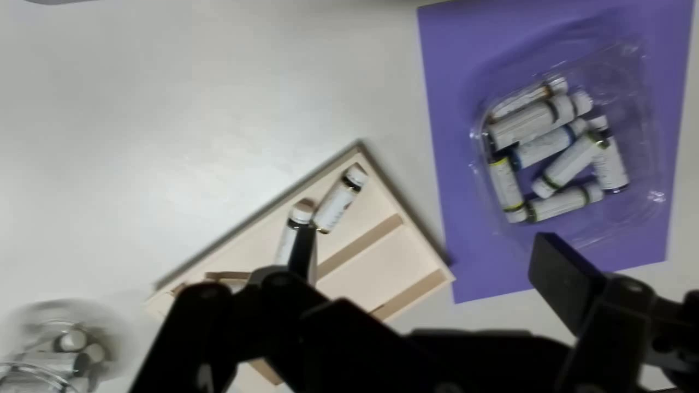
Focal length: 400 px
Euclidean the surface at (340, 186)–the surface at (575, 240): 0.29 meters
further back: the surface at (151, 186) or the surface at (575, 240): The surface at (575, 240)
distant one of the surface at (487, 220), the surface at (357, 78): The surface at (487, 220)
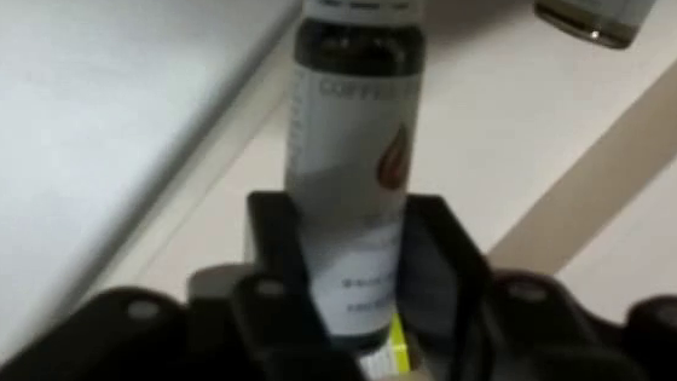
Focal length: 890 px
Euclidean the surface at (138, 50)–the surface at (498, 143): 0.10 meters
further back: the surface at (200, 23) or the surface at (256, 333): The surface at (200, 23)
distant one of the surface at (19, 362), the surface at (138, 50): The surface at (138, 50)
